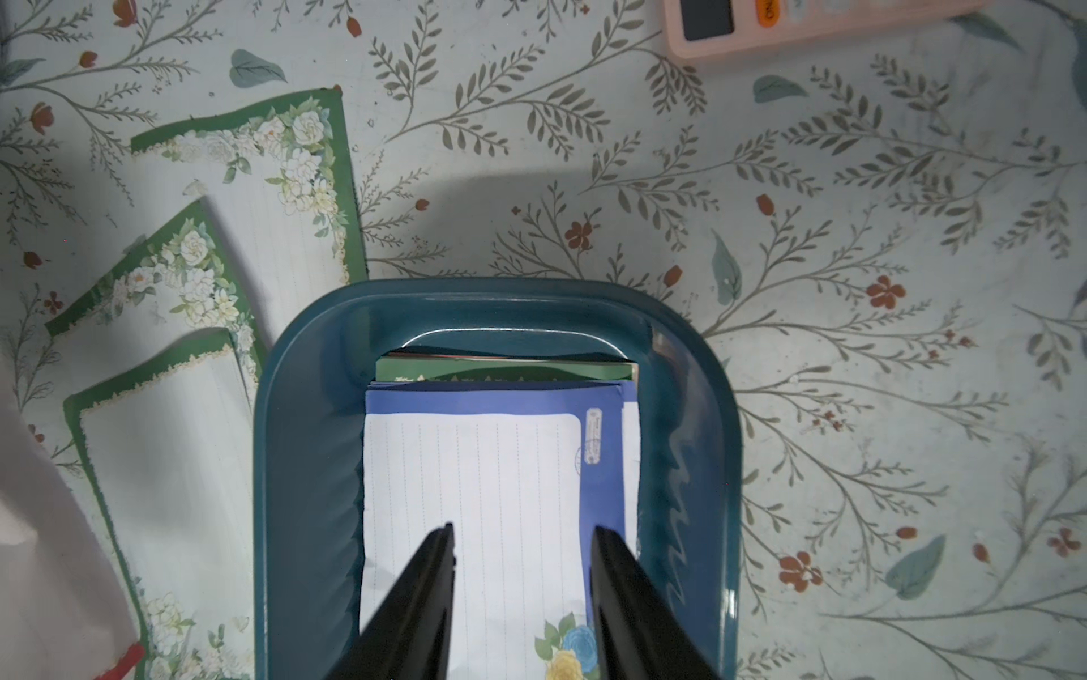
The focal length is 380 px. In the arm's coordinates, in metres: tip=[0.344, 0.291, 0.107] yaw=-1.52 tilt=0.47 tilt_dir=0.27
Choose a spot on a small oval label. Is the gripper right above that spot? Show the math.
Small oval label: pixel (593, 434)
Going straight down, the gripper lands at: (548, 452)
Gap right in the picture ≈ 0.019 m
Gap up in the picture ≈ 0.007 m
Picture right, in the arm's axes = (cos(yaw), sin(yaw)) = (cos(-1.52), sin(-1.52)) = (0.051, -0.999)
Picture up, in the arm's axes = (-sin(yaw), cos(yaw)) = (0.999, 0.051)
Move = gap right × picture right + gap up × picture up = 0.019 × (0.051, -0.999) + 0.007 × (0.999, 0.051) = (0.008, -0.019) m
Goal = tip + move = (0.344, 0.291) + (0.008, -0.019) = (0.352, 0.272) m
Length of the move = √(0.008² + (-0.019)²) = 0.021 m
Lined up (within 0.02 m)? 0.021 ≥ 0.02, so no
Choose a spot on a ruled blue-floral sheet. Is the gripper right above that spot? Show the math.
Ruled blue-floral sheet: pixel (471, 500)
Going straight down, the gripper lands at: (548, 452)
Gap right in the picture ≈ -0.036 m
Gap up in the picture ≈ -0.022 m
Picture right, in the arm's axes = (cos(yaw), sin(yaw)) = (cos(-1.52), sin(-1.52)) = (0.051, -0.999)
Picture up, in the arm's axes = (-sin(yaw), cos(yaw)) = (0.999, 0.051)
Move = gap right × picture right + gap up × picture up = -0.036 × (0.051, -0.999) + (-0.022) × (0.999, 0.051) = (-0.024, 0.035) m
Goal = tip + move = (0.344, 0.291) + (-0.024, 0.035) = (0.320, 0.326) m
Length of the move = √((-0.024)² + 0.035²) = 0.042 m
Lined up (within 0.02 m)? 0.042 ≥ 0.02, so no
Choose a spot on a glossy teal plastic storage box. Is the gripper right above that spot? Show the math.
Glossy teal plastic storage box: pixel (307, 471)
Going straight down, the gripper lands at: (548, 452)
Gap right in the picture ≈ -0.093 m
Gap up in the picture ≈ -0.001 m
Picture right, in the arm's axes = (cos(yaw), sin(yaw)) = (cos(-1.52), sin(-1.52)) = (0.051, -0.999)
Picture up, in the arm's axes = (-sin(yaw), cos(yaw)) = (0.999, 0.051)
Move = gap right × picture right + gap up × picture up = -0.093 × (0.051, -0.999) + (-0.001) × (0.999, 0.051) = (-0.006, 0.093) m
Goal = tip + move = (0.344, 0.291) + (-0.006, 0.093) = (0.338, 0.384) m
Length of the move = √((-0.006)² + 0.093²) = 0.093 m
Lined up (within 0.02 m)? 0.093 ≥ 0.02, so no
